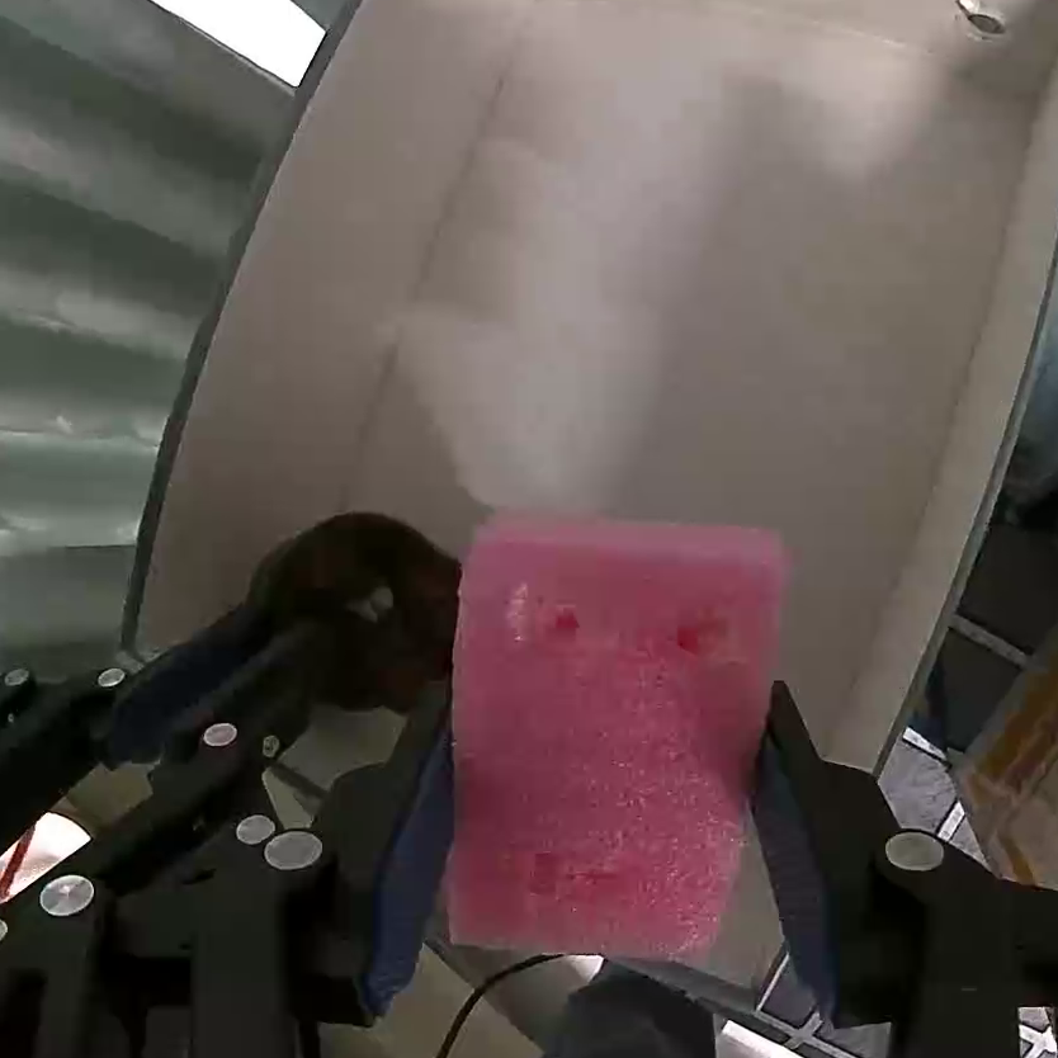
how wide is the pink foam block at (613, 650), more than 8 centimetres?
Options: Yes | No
No
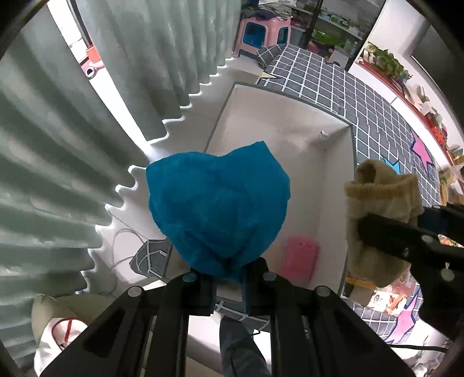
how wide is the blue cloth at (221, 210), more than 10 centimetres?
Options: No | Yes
No
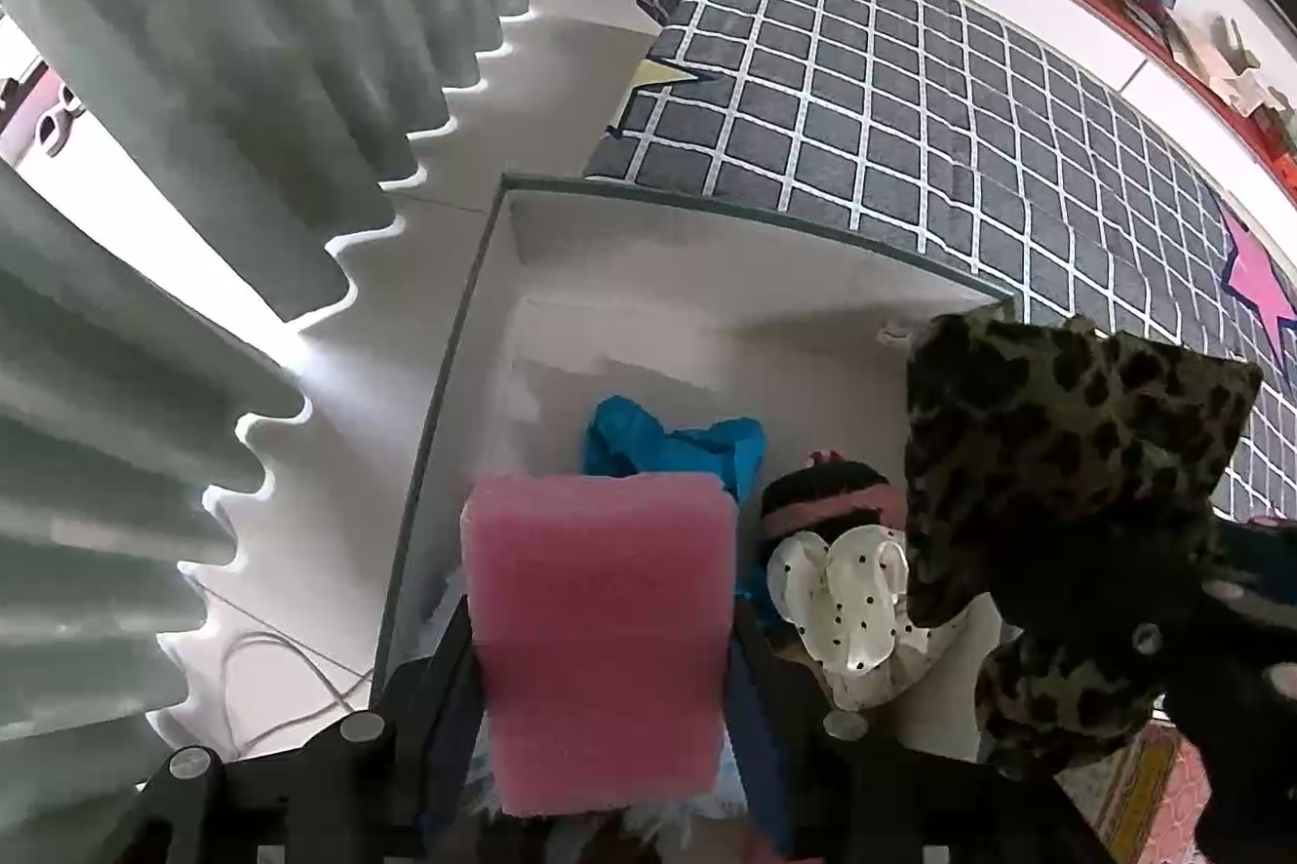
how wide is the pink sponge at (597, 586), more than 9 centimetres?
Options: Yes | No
No
